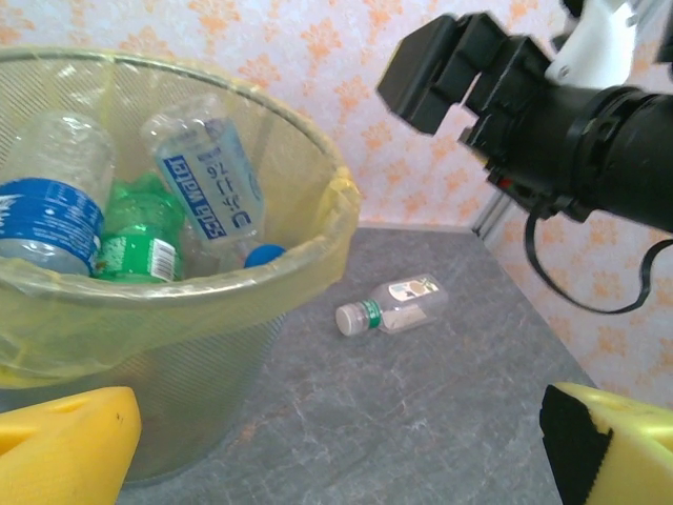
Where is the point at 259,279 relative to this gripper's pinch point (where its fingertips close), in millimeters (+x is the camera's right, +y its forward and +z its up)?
(-35, 102, 23)

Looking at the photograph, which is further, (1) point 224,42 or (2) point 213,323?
(1) point 224,42

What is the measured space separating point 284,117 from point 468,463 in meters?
0.433

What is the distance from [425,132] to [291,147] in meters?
0.145

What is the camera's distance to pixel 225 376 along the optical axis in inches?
10.91

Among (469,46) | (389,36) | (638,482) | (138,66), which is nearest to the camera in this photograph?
(638,482)

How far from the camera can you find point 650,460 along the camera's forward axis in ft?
0.199

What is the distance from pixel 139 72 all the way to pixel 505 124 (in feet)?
0.941

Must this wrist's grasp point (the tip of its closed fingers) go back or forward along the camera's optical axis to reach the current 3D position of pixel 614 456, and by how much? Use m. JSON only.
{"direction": "back", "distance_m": 0.025}

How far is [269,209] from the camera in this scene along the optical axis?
0.381 meters

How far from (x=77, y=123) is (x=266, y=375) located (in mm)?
321

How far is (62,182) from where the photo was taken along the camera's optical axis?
253mm

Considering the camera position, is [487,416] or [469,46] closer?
[469,46]

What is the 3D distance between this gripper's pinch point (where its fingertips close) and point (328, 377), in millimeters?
429

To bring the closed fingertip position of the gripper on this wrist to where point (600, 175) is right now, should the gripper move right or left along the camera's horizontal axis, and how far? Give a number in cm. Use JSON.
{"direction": "right", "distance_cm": 12.0}

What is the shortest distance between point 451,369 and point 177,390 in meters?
0.424

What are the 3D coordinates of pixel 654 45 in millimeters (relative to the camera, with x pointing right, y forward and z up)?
(507, 645, 326)

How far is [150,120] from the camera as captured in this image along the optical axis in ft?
0.957

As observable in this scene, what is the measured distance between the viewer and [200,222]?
0.327 metres

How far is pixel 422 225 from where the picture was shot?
0.862 m

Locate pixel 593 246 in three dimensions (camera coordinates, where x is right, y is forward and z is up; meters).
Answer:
(0.466, 0.729, 0.012)

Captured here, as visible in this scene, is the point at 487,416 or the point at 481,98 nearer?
the point at 481,98

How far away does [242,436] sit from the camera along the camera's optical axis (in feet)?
1.382

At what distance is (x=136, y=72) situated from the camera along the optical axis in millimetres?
335

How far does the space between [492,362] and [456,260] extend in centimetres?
23.1

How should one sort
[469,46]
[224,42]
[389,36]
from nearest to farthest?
1. [469,46]
2. [224,42]
3. [389,36]

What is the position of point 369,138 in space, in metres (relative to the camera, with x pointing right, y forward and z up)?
(0.064, 0.694, 0.193)
